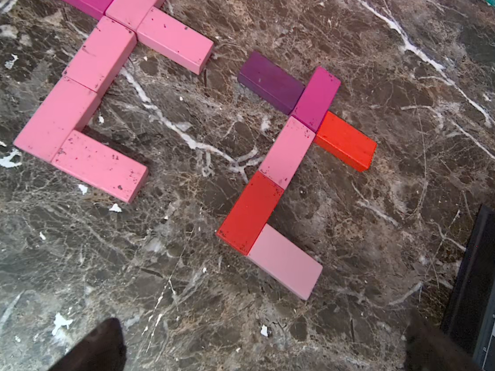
Q: Forward distance along the tool axis, fingertips to the red foot block at <241, 227>? (in centimeters)
A: 13.3 cm
Q: Say whether the pale pink block at <91, 161> is less than 38 cm from the pincer tips. Reply YES or NO.
A: YES
Q: How far apart sideways are the gripper tips and the red foot block at <241, 227>, and in what direction? (in centimeters)
A: left 1.9 cm
